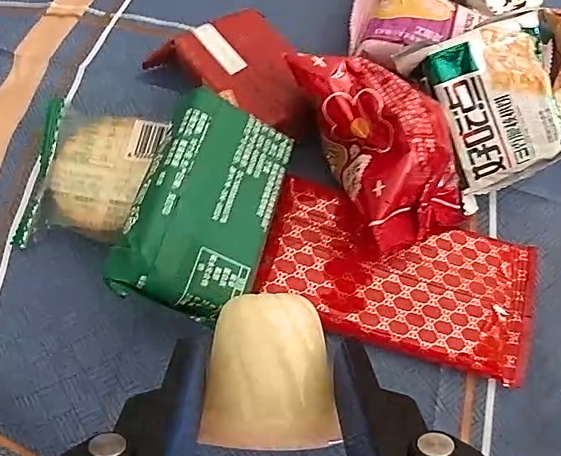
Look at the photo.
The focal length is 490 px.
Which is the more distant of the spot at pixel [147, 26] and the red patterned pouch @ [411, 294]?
The spot at pixel [147, 26].
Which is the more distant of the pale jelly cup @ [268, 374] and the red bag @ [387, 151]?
The red bag.
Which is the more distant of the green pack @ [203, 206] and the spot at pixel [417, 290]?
The spot at pixel [417, 290].
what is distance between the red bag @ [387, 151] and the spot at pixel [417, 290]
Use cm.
5.5 centimeters.
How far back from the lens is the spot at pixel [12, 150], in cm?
19.9 centimeters.
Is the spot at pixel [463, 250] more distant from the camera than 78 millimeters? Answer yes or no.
Yes.
